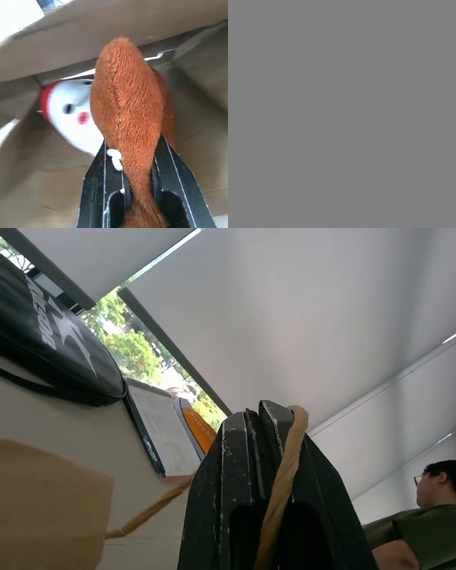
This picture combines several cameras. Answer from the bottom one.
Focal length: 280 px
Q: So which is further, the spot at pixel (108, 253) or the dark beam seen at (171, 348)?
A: I think the dark beam seen at (171, 348).
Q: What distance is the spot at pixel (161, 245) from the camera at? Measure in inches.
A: Roughly 26.3 inches.
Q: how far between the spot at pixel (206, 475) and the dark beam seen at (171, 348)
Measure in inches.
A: About 33.9 inches apart.
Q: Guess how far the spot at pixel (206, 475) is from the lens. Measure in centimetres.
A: 6.3 centimetres, roughly.
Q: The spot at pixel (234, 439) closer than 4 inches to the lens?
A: yes
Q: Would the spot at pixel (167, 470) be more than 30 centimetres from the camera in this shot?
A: yes
